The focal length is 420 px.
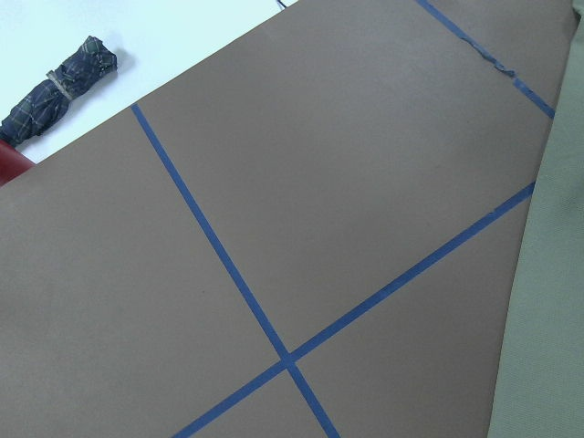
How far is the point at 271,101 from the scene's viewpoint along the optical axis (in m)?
0.551

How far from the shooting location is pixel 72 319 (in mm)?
484

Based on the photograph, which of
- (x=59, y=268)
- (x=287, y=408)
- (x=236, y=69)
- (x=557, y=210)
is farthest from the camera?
(x=236, y=69)

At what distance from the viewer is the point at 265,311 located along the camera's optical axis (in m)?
0.454

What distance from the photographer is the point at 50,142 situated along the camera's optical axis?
0.714m

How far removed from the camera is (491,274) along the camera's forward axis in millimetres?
432

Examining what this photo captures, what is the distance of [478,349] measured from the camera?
40.9cm

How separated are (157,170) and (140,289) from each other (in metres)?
0.153

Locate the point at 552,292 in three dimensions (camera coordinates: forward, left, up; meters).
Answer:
(0.415, -0.255, -0.070)

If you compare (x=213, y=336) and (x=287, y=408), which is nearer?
(x=287, y=408)

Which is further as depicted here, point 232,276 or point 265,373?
point 232,276

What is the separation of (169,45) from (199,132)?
30.1 centimetres

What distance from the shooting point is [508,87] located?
1.657 ft

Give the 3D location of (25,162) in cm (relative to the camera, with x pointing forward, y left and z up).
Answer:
(64.9, 41.0, 9.0)

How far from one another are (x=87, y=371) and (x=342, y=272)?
29.7cm

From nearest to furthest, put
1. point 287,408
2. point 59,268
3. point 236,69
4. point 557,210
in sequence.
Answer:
point 287,408 → point 557,210 → point 59,268 → point 236,69

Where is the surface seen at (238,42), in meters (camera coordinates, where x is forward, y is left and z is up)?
(0.596, 0.076, 0.252)

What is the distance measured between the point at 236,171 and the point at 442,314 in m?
0.285

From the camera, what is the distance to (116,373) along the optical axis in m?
0.454

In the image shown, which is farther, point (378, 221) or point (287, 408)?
point (378, 221)

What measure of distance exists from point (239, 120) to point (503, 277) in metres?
0.358

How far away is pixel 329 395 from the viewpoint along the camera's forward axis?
0.414 meters

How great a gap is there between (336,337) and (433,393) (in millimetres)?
105
